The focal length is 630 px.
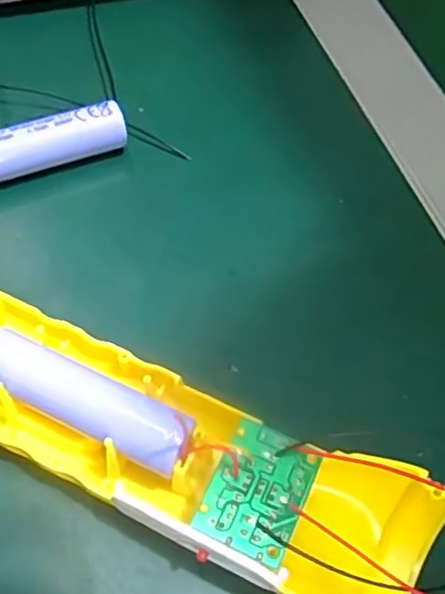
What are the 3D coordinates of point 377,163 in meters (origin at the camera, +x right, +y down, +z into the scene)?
(0.065, -0.056, 0.274)

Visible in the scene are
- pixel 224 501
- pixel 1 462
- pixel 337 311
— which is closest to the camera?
pixel 224 501

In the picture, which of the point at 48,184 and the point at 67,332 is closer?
the point at 67,332

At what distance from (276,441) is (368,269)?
9.2 cm

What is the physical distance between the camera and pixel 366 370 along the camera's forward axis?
22.5 cm

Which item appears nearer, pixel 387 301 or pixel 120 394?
pixel 120 394

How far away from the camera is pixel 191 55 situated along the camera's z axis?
29.5cm

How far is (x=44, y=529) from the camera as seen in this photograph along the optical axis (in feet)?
0.608

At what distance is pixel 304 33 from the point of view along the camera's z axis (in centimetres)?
31.4

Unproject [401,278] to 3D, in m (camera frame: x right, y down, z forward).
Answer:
(0.068, -0.007, 0.243)

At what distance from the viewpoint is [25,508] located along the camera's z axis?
7.38 inches

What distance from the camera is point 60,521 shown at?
7.35 inches

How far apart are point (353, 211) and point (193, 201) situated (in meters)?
0.064

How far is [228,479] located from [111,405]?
0.039 meters

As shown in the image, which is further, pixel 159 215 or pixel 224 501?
pixel 159 215

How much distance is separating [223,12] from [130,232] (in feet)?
0.441

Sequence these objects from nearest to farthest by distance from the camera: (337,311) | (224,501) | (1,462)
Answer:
(224,501), (1,462), (337,311)

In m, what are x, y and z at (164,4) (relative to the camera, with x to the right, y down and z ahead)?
(-0.028, -0.140, 0.313)

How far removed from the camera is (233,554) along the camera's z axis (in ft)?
0.507

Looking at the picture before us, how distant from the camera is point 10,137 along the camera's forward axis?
0.779 feet

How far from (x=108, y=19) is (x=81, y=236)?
11.7cm

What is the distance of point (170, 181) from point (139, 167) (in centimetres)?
1.4

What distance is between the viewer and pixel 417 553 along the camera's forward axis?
0.178 meters
